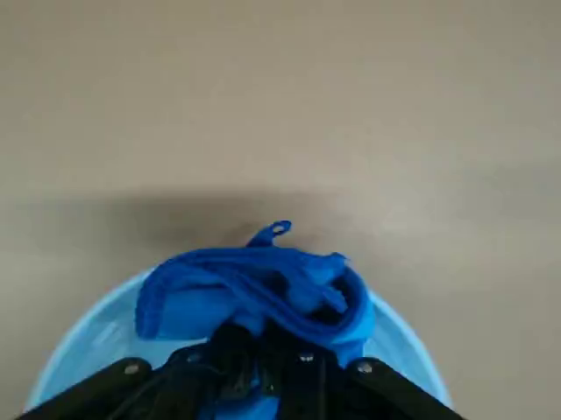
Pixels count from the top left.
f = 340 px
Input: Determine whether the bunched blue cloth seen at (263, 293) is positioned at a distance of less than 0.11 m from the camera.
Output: no
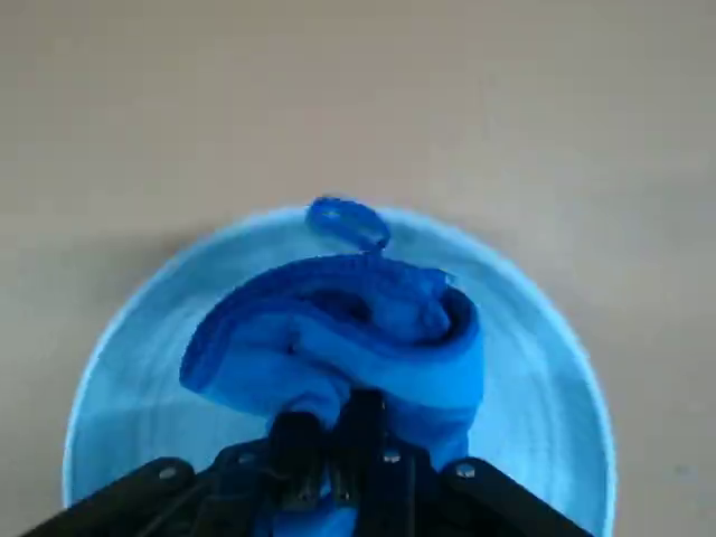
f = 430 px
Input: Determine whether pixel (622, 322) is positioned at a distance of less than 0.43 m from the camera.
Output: yes
